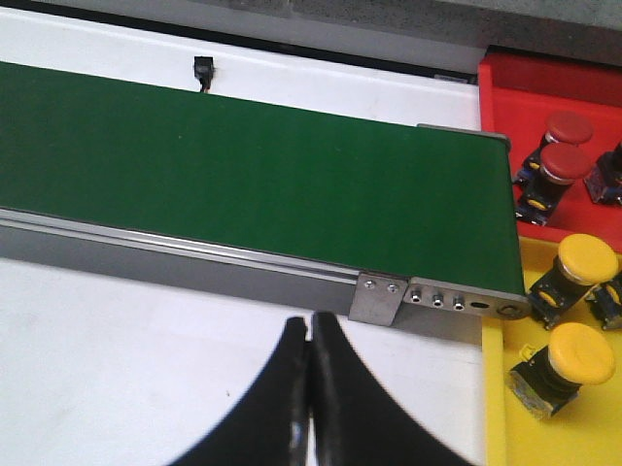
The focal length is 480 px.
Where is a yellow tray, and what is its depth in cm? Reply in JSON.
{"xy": [581, 436], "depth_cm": 32.6}
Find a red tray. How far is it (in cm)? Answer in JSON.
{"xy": [521, 87], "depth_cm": 54.4}
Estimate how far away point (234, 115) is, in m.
0.397
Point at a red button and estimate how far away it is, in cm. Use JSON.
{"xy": [570, 128], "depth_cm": 40.1}
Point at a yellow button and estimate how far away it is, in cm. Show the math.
Position in the image: (581, 358)
Edges: (549, 353), (613, 353)
Apparent span = 613 - 549 = 64 px
Real span ≈ 3.7 cm
Depth = focal length * real span / apparent span = 480 * 3.7 / 64 = 27.8 cm
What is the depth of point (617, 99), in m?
0.531
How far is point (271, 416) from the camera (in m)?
0.072
